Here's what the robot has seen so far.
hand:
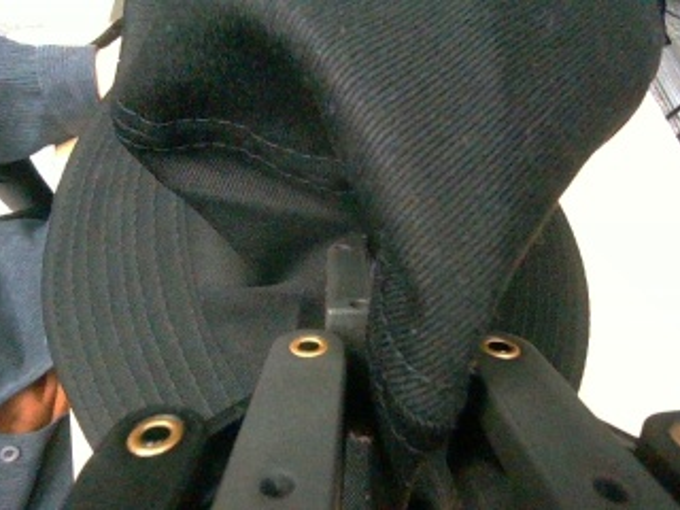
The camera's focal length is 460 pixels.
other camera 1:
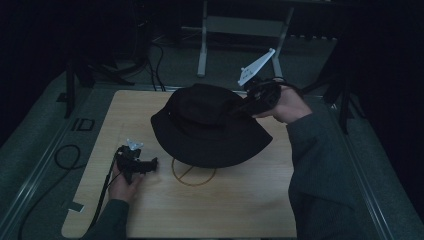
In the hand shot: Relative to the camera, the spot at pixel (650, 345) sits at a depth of 40.5 cm.
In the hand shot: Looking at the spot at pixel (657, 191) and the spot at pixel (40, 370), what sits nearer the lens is the spot at pixel (40, 370).
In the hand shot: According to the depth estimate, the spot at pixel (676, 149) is 47.2 cm from the camera.
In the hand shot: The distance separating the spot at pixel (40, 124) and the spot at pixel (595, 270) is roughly 51.9 cm.
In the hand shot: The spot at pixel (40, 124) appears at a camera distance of 40.5 cm.
